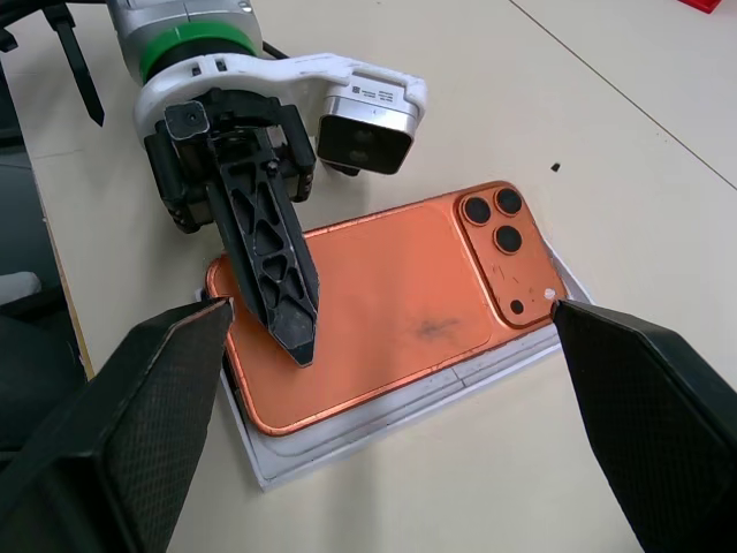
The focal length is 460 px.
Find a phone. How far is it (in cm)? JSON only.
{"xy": [431, 282], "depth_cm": 20.2}
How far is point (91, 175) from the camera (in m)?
0.248
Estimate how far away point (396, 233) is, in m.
0.206
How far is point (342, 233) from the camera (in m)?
0.199
